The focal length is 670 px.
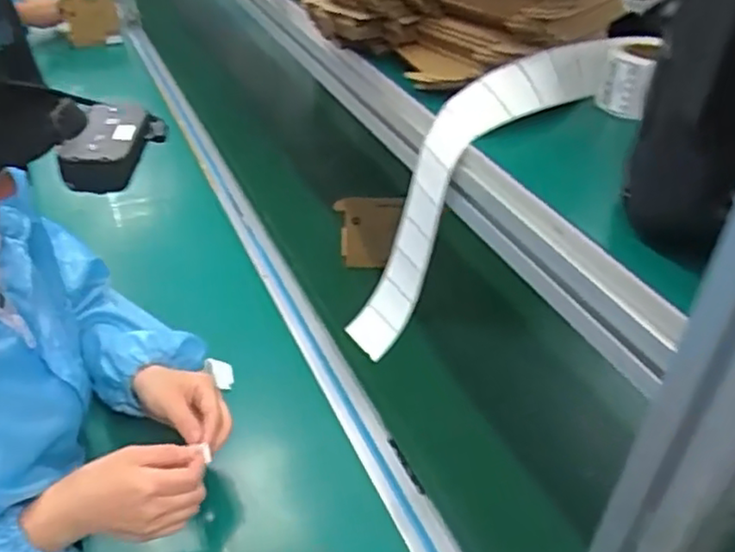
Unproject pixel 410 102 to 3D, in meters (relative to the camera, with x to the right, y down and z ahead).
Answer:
(0.036, -0.146, 0.566)

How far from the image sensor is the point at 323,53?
70.1 centimetres

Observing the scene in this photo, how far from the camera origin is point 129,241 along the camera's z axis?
4.193ft

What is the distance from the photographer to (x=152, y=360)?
744 millimetres

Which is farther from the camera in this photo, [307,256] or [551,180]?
[307,256]

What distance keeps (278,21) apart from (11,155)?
43.6cm

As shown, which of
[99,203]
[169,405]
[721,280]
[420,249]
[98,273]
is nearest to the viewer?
[721,280]

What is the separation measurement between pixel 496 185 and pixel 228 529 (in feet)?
1.605

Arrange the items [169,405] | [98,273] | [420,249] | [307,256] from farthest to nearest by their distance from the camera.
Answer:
1. [307,256]
2. [98,273]
3. [169,405]
4. [420,249]

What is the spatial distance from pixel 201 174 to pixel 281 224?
11.14 inches

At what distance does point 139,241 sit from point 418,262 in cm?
86.3

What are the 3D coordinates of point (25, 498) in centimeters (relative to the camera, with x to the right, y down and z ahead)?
(-30.4, 19.8, 59.9)

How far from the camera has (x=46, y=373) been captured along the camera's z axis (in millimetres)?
645

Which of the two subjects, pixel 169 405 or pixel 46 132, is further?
pixel 169 405

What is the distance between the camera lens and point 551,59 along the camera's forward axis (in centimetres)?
51.8

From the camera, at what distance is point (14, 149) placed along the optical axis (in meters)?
0.442

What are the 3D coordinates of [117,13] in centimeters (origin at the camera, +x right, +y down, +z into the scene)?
(-69.0, -72.5, 186.1)

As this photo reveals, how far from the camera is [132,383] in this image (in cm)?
71.9

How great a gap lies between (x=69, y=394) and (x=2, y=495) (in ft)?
0.410

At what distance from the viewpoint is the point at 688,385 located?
0.289 meters

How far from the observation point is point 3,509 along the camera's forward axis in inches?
22.47

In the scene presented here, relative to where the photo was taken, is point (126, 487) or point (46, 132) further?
point (126, 487)

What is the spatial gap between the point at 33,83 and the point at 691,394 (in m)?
0.446
